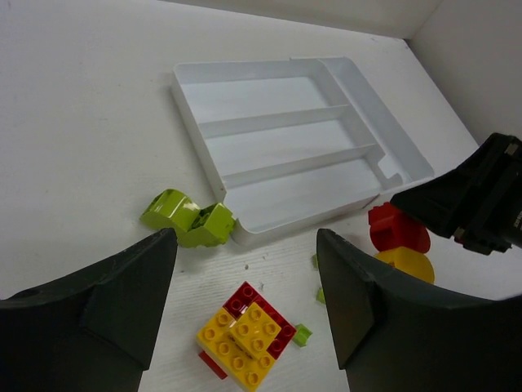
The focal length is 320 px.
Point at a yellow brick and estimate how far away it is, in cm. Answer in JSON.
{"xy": [254, 331], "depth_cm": 25.2}
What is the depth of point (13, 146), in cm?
33.7
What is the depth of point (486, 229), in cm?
27.0
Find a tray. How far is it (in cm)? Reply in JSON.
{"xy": [298, 142], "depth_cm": 47.6}
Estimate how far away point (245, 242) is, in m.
0.360
